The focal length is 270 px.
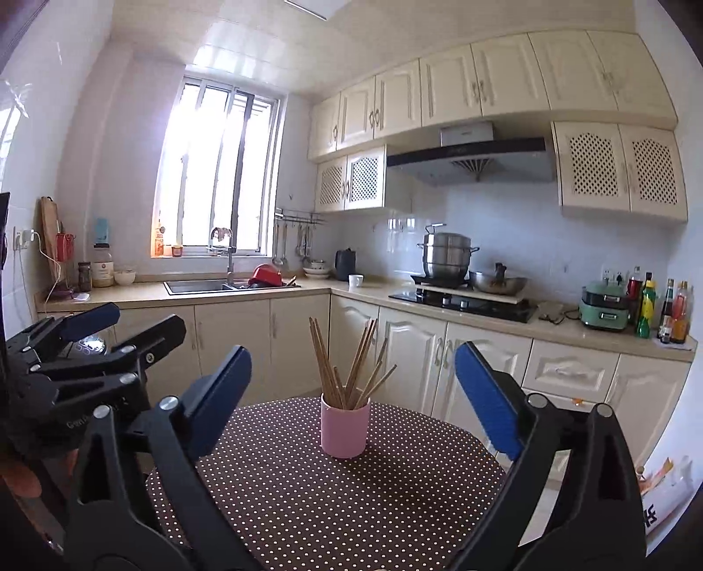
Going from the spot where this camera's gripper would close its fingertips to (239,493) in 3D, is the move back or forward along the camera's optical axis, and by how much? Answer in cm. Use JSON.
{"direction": "forward", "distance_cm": 15.3}

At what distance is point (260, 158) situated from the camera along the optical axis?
2.107m

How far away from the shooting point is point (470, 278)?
52.14 inches

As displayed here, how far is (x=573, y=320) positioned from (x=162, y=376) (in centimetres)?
211.2

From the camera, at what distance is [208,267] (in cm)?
173.6

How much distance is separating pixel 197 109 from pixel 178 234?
1.005 metres

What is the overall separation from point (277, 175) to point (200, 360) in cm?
156.9

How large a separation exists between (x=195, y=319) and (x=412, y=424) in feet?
3.733

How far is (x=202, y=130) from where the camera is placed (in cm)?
166.7

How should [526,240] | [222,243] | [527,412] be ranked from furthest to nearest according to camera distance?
[222,243] > [526,240] > [527,412]

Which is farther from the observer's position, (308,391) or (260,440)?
(308,391)

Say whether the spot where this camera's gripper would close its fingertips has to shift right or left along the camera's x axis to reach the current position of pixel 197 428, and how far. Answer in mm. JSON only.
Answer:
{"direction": "left", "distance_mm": 51}

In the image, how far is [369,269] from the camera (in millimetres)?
2341

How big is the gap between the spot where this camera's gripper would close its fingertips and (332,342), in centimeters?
177.6

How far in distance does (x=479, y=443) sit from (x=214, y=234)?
178.9cm

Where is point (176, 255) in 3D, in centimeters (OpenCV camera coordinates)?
(-119.6, -14.3, 158.3)

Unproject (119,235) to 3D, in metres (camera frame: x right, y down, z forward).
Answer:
(-1.467, -0.257, 1.235)

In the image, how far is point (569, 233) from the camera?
1223mm

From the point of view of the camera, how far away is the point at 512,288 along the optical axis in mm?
1163

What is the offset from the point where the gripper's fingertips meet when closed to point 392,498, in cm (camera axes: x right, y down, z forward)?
(5.9, 29.5, 17.2)

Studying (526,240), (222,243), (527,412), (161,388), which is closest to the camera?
(527,412)

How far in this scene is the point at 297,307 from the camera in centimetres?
165.1

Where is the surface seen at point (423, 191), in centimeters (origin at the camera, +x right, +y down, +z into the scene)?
(54.3, -64.4, 194.1)

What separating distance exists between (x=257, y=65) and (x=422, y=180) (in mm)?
1563

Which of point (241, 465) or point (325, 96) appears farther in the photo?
point (325, 96)

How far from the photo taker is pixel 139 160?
1.264 m

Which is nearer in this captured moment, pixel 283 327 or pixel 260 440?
pixel 260 440
